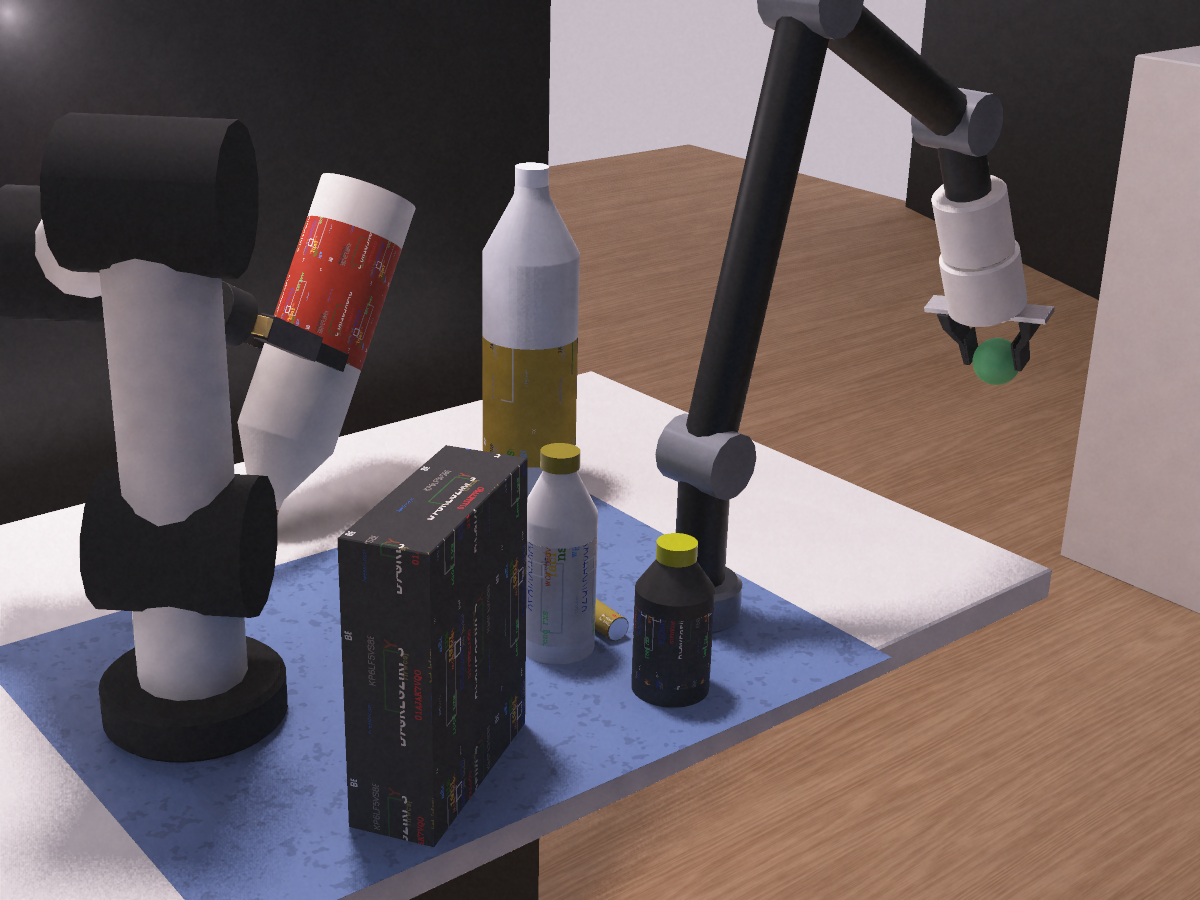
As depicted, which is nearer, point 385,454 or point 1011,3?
point 385,454

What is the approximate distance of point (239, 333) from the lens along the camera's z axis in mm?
1294

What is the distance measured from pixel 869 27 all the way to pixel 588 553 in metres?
0.452

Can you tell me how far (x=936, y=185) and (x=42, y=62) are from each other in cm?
519.6

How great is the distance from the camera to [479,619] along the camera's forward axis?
41.22 inches

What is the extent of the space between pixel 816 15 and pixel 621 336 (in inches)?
147.56

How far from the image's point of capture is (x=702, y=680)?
1.197 meters

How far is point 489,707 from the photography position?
1.090 m

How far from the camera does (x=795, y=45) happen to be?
1186mm

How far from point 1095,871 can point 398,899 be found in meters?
1.815

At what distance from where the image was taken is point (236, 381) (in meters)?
1.676

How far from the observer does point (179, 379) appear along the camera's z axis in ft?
3.388

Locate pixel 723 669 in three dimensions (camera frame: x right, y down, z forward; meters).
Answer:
(0.095, 0.169, 1.247)

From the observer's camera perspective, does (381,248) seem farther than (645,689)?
Yes

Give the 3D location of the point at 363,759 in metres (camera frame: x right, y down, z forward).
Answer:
(-0.149, 0.195, 1.024)

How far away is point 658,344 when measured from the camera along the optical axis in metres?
4.854

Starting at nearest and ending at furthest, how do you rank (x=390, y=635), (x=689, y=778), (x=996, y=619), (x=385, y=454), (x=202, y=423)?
(x=390, y=635) → (x=202, y=423) → (x=996, y=619) → (x=385, y=454) → (x=689, y=778)

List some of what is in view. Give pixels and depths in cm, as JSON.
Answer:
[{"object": "bottle", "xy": [673, 626], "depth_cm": 116.8}, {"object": "box", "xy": [433, 640], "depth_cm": 97.7}]
